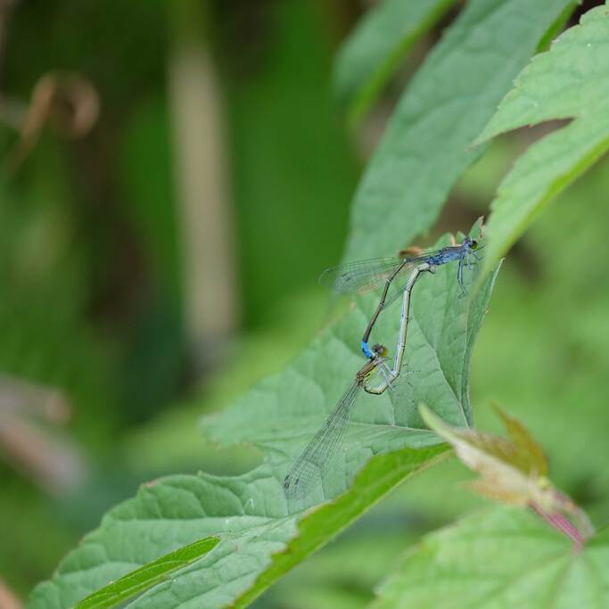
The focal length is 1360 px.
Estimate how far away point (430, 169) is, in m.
0.210
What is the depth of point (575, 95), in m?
0.157
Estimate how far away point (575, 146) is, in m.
0.149
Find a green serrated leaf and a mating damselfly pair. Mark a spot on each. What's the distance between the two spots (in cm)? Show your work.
Green serrated leaf: pixel (372, 415), depth ≈ 19.1 cm
Mating damselfly pair: pixel (376, 354), depth ≈ 19.9 cm
Gap across the image ≈ 0.8 cm
Depth gap = 19.9 − 19.1 = 0.8 cm
Distance = √(gap across the image² + depth gap²) = √(0.8² + 0.8²) = 1.1 cm
